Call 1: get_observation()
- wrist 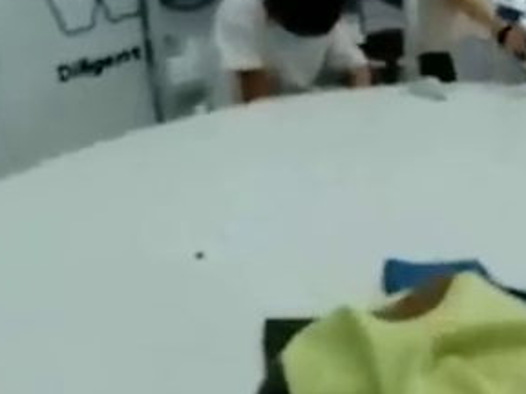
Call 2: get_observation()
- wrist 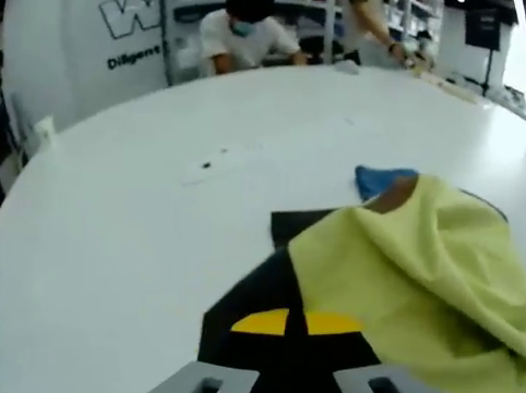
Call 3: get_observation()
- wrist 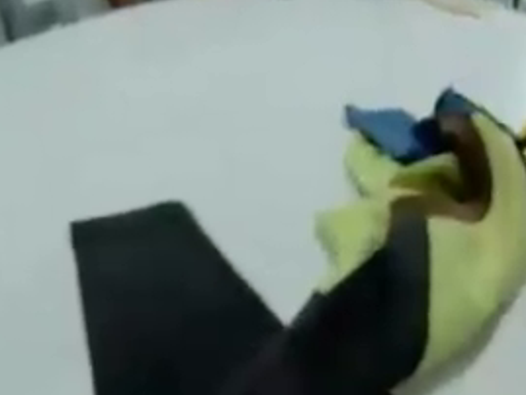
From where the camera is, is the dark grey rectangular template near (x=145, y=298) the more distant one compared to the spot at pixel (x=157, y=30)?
no
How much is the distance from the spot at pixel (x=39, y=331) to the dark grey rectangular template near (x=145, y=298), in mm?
approx. 69 mm
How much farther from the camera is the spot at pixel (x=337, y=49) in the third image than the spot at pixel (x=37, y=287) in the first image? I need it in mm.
323 mm
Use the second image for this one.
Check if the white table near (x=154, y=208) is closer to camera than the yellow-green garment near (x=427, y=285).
no
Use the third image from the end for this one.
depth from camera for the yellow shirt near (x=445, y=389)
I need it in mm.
approx. 135 mm
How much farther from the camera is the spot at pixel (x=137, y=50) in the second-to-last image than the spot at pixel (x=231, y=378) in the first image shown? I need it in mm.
1465 mm
